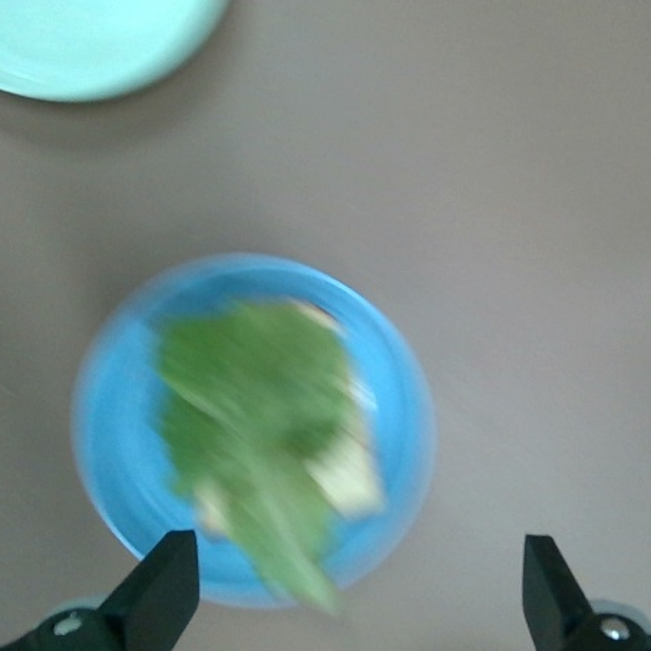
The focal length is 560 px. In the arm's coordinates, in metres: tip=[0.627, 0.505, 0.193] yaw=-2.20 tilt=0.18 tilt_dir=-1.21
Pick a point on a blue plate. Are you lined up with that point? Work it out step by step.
Blue plate: pixel (126, 469)
Spot straight below the gripper: (354, 452)
Offset right in the image: about -0.135 m
Offset up in the image: about -0.006 m
Image right, in the arm's axes = (cos(yaw), sin(yaw)) = (cos(-2.20), sin(-2.20)) = (-0.589, -0.808)
Image up, in the arm's axes = (-sin(yaw), cos(yaw)) = (0.808, -0.589)
Move = offset right * image right + offset up * image up = -0.135 * (-0.589, -0.808) + (-0.006) * (0.808, -0.589) = (0.075, 0.113) m
New position = tip + move = (0.627, 0.505) + (0.075, 0.113) = (0.702, 0.618) m
Distance to move = sqrt(0.075^2 + 0.113^2) = 0.136 m
Lined up (within 0.02 m)? 0.136 >= 0.02, so no
